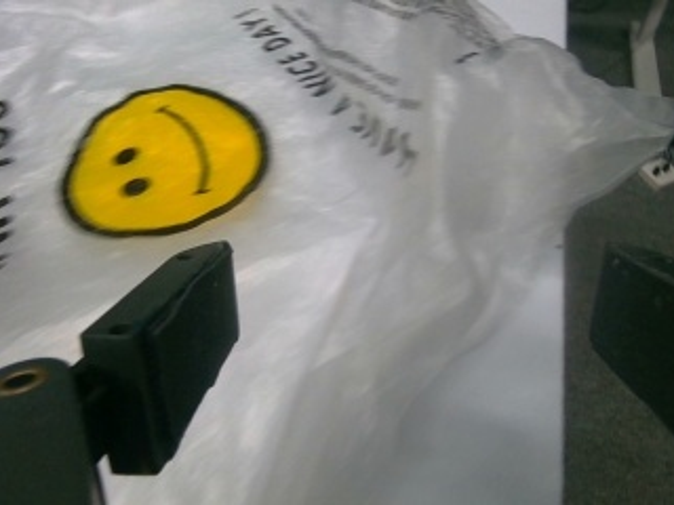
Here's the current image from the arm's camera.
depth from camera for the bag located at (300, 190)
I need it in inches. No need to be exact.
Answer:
7 inches
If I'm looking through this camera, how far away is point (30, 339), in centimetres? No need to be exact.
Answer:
16 centimetres
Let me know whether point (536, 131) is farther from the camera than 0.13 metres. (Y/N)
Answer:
Y
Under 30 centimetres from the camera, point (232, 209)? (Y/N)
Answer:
Y
